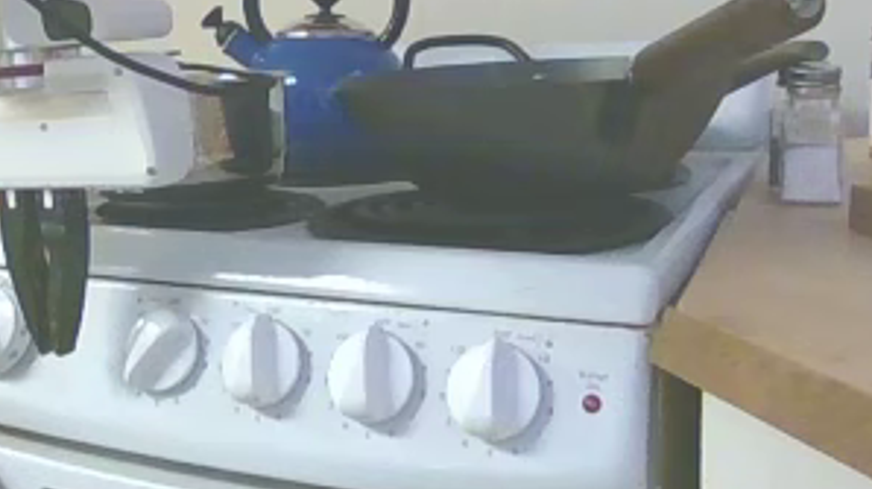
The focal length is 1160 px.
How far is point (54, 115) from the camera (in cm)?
65.2
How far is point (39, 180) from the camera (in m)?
0.66
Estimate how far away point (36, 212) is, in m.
0.67
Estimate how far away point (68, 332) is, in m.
0.68
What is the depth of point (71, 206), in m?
0.66
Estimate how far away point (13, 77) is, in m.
0.65
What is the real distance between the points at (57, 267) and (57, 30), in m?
0.14
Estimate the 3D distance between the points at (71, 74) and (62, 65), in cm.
0.7
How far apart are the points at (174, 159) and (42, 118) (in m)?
0.08
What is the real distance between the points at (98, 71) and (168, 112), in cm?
4.3
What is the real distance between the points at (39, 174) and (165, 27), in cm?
11.0
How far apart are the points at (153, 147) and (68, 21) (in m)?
0.08
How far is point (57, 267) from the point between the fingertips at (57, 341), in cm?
5.0
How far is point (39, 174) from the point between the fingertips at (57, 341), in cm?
10.5
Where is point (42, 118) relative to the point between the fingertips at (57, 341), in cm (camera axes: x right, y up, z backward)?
-0.1, 13.1, 3.6
